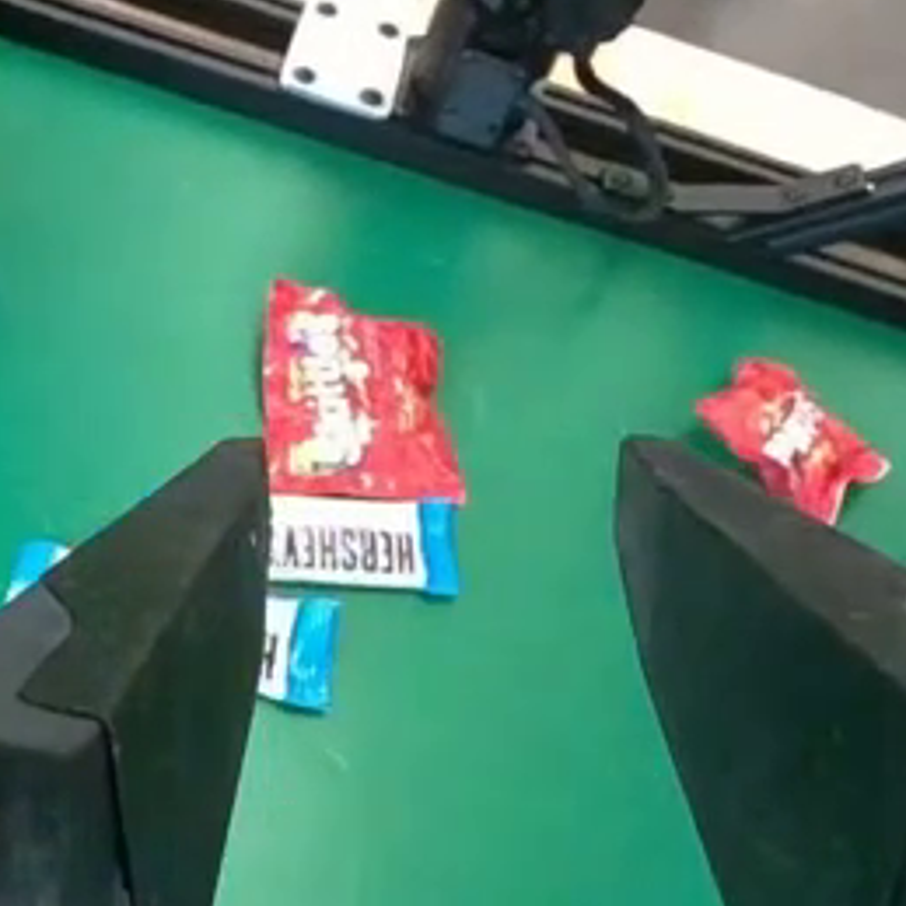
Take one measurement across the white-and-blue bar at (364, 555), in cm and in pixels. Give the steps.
True span ≈ 2.8 cm
Edge pixels: (363, 590), (366, 503)
Span in the image = √((366 − 363)² + (590 − 503)²) = 87 px
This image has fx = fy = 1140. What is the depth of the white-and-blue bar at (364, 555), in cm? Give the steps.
Distance = focal length × true span / span in the image = 1140 × 2.8 / 87 = 36.7 cm
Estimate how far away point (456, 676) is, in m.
0.34
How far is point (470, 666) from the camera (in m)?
0.35
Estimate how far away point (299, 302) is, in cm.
41.2
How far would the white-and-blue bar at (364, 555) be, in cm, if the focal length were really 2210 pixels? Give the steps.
Distance = focal length × true span / span in the image = 2210 × 2.8 / 87 = 71.1 cm
